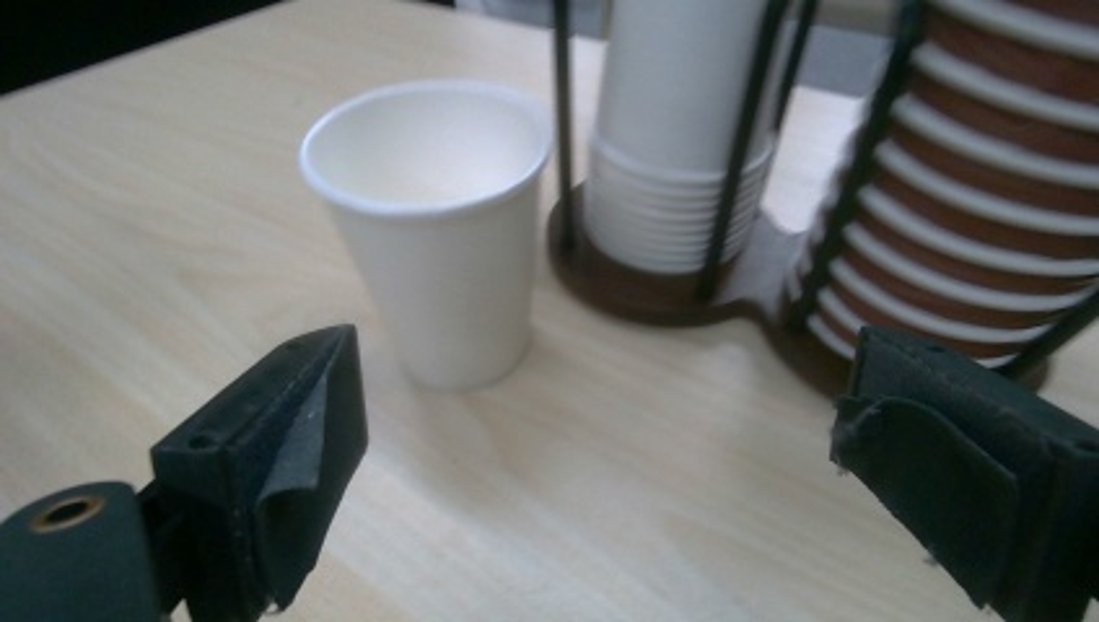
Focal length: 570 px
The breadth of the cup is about 0.059 m.
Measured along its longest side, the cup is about 0.103 m.
